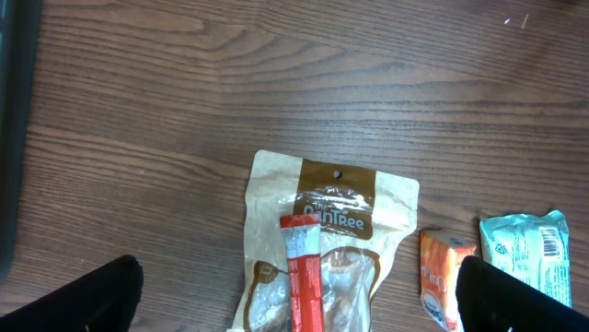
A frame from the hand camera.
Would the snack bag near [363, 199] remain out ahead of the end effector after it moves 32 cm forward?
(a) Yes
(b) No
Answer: b
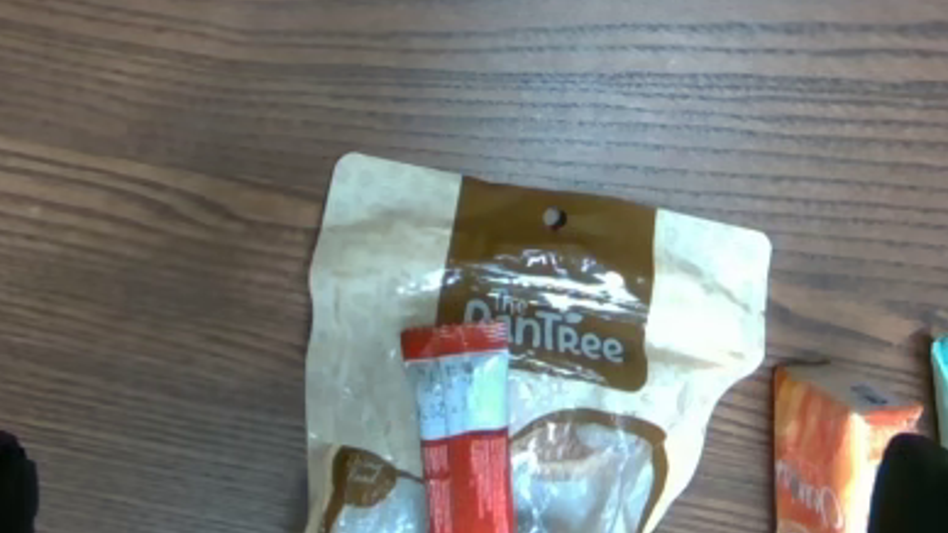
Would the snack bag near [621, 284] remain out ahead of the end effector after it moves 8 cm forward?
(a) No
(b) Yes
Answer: b
